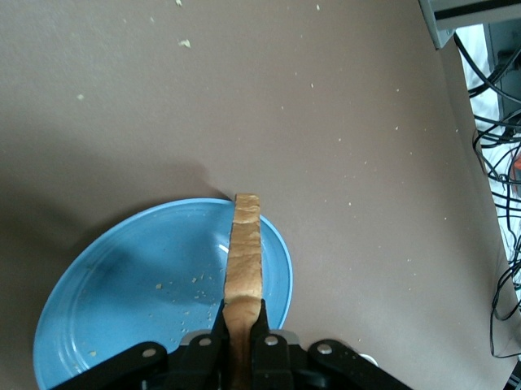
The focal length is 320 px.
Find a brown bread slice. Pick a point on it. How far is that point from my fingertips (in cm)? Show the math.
Where the fingertips would meet: pixel (243, 317), depth ~ 16.4 cm
Brown bread slice: pixel (244, 244), depth ~ 16.8 cm
Ahead = object depth - fingertip depth = 16.8 - 16.4 = 0.4 cm
Right of the fingertips ~ 0.1 cm
Down from the fingertips ~ -3.8 cm
Straight-line distance = sqrt(ahead**2 + right**2 + down**2) = sqrt(0.4**2 + 0.1**2 + (-3.8)**2) = 3.8 cm
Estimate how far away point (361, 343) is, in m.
0.445
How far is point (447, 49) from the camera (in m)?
0.369
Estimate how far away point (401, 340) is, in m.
0.510
